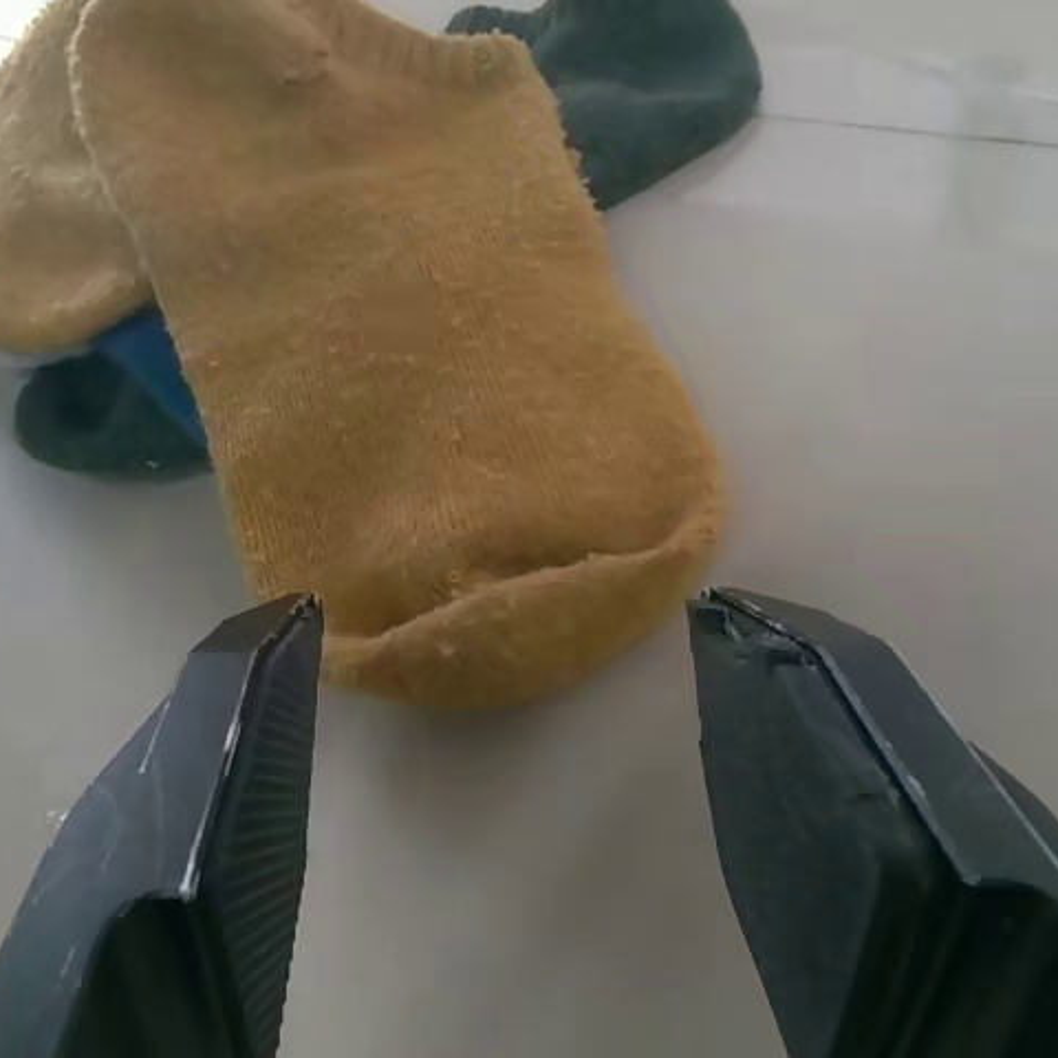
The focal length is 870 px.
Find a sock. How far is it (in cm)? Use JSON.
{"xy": [461, 446], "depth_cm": 12.4}
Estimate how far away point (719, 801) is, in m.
0.09
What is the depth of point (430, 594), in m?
0.11
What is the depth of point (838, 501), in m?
0.12
